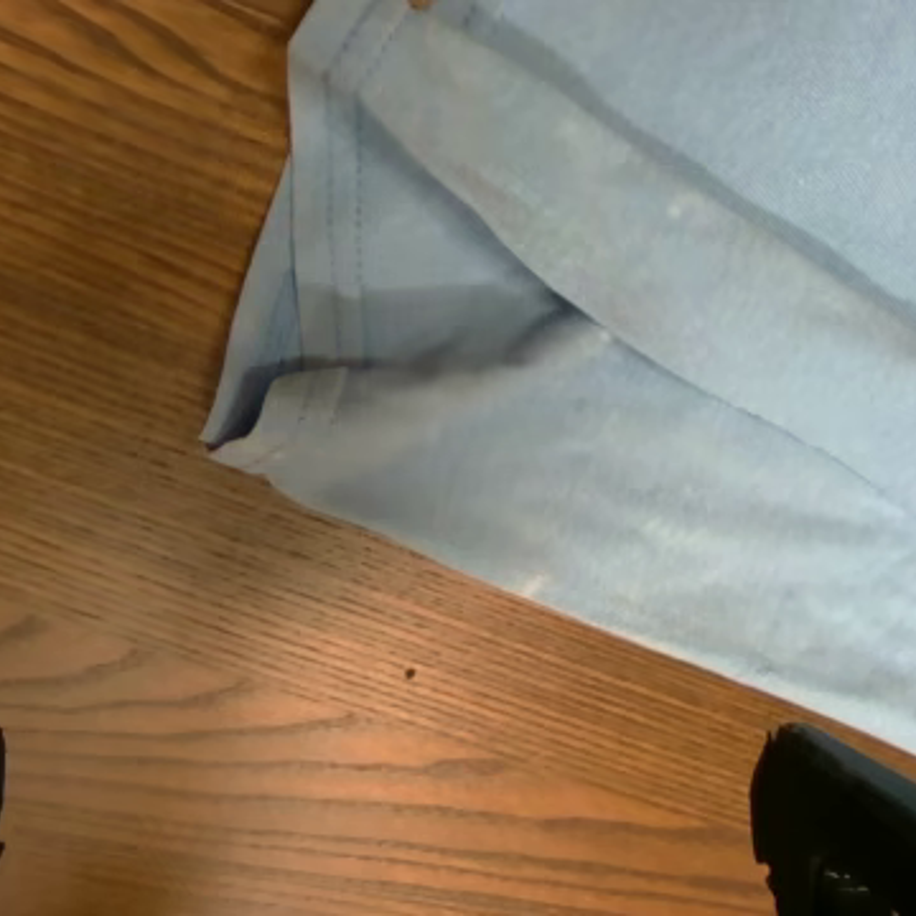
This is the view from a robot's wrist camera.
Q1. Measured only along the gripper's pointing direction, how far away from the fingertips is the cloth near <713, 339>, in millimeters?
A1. 119 millimeters

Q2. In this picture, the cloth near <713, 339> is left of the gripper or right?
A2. Right

